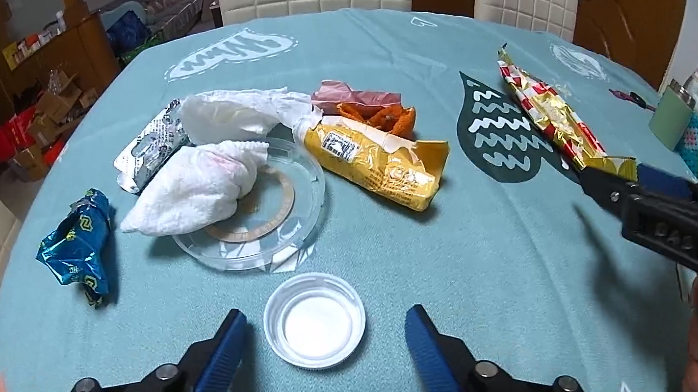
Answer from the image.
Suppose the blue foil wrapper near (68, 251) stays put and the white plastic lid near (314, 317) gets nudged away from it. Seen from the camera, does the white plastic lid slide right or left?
Right
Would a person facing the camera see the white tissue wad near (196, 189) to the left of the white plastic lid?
No
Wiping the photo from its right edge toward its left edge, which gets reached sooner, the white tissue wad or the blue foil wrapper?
The white tissue wad
